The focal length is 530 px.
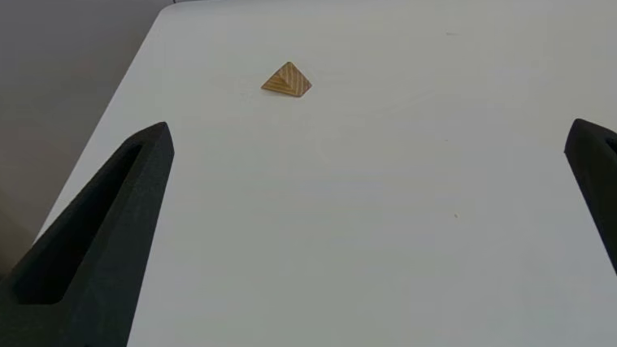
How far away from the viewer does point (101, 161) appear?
1.556 feet

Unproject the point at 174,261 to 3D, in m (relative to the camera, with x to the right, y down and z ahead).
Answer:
(-0.096, 0.063, 0.385)

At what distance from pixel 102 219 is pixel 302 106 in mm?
424

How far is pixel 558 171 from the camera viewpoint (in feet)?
1.338

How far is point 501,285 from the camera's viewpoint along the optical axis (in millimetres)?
338

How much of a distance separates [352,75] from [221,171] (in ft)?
0.594

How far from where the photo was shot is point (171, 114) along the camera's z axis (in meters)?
0.526

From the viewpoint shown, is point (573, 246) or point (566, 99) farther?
point (566, 99)

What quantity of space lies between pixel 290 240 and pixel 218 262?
0.054m

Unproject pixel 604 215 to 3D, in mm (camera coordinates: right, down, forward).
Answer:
(62, 9, 106)

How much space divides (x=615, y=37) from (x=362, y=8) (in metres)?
0.295

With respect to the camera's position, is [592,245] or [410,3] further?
[410,3]

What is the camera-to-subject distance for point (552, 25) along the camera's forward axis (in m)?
0.582

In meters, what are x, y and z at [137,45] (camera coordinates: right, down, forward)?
(-0.253, -0.192, 0.790)

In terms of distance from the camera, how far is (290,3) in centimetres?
69.2

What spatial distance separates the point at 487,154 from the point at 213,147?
0.240m

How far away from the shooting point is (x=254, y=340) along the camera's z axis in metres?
0.330

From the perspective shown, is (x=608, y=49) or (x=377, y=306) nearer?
(x=377, y=306)

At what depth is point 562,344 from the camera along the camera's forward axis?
30.4cm

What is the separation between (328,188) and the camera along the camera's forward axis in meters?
0.422

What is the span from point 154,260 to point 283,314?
0.107 meters

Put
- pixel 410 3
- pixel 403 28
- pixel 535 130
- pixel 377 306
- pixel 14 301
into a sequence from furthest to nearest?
pixel 410 3
pixel 403 28
pixel 535 130
pixel 377 306
pixel 14 301

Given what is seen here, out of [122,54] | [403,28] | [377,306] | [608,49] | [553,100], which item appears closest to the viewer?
[377,306]
